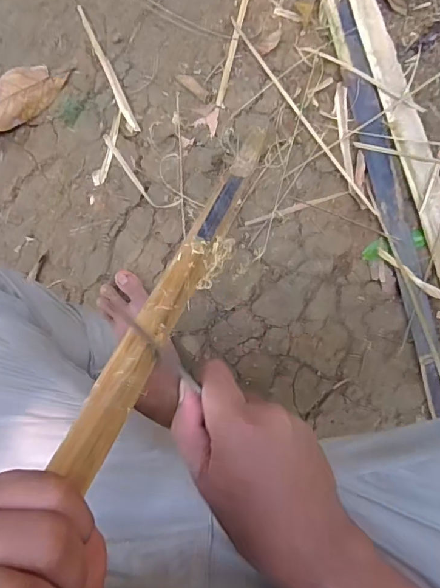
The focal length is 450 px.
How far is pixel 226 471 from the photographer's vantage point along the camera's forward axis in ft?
0.860

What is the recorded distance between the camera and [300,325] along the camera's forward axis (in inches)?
27.55

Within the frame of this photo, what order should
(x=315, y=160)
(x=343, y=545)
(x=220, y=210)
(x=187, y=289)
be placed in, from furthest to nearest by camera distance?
(x=315, y=160) > (x=220, y=210) > (x=187, y=289) > (x=343, y=545)

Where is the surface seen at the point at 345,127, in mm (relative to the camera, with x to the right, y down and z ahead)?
(176, -238, 644)

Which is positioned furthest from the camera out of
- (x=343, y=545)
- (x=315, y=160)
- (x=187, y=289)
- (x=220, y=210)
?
(x=315, y=160)

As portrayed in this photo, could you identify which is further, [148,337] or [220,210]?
[220,210]

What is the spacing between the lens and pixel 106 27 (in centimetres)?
66.2

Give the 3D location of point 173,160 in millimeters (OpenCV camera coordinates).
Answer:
(-70, -200, 667)

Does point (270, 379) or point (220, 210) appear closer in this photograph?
point (220, 210)

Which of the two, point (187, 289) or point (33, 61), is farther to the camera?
point (33, 61)

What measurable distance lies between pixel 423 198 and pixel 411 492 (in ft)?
1.414

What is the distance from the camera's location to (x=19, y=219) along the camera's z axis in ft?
2.342

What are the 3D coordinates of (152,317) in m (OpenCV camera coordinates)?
(-0.043, 0.014, 0.283)

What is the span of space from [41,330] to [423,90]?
1.951 feet

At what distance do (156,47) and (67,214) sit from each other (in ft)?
0.930

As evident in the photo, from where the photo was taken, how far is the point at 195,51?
0.652 meters

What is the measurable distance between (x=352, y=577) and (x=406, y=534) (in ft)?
0.414

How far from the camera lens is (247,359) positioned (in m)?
0.710

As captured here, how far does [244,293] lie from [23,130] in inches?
16.75

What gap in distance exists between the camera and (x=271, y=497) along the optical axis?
0.252 meters

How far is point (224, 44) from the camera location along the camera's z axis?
2.127 feet

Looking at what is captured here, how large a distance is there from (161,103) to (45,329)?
394mm

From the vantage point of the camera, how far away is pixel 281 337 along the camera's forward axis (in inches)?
27.68
